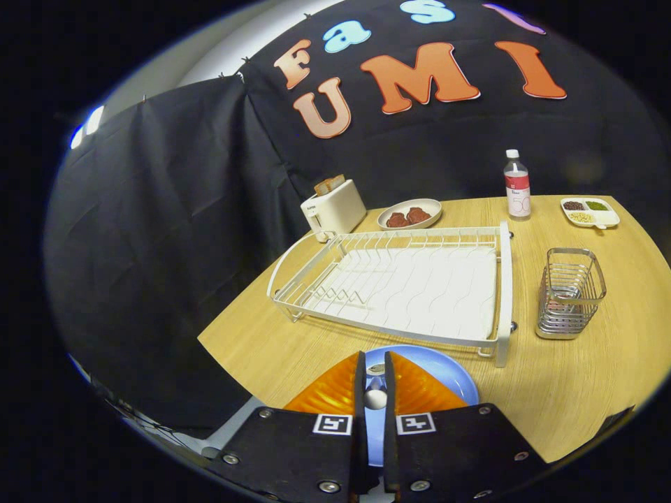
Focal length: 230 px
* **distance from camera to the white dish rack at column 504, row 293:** 16.2 cm.
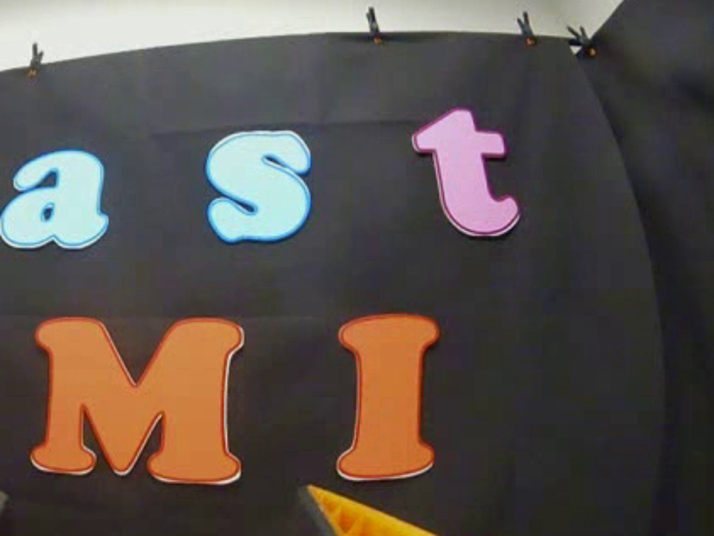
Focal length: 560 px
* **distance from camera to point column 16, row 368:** 76.8 cm.
